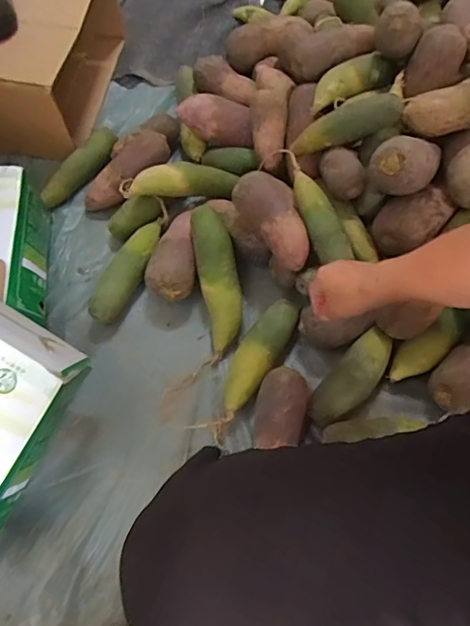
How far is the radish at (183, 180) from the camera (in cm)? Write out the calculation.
Edge pixels: (133, 179), (237, 181)
True span ≈ 17.5 cm
Span in the image = √((237 − 133)² + (181 − 179)²) = 104 px
Focal length ≈ 470 px
Distance from the camera = focal length × true span / span in the image = 470 × 17.5 / 104 = 79.1 cm
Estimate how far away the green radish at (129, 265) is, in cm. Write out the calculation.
Edge pixels: (159, 219), (96, 320)
True span ≈ 19.5 cm
Span in the image = √((159 − 96)² + (320 − 219)²) = 119 px
Distance from the camera = focal length × true span / span in the image = 470 × 19.5 / 119 = 77.0 cm
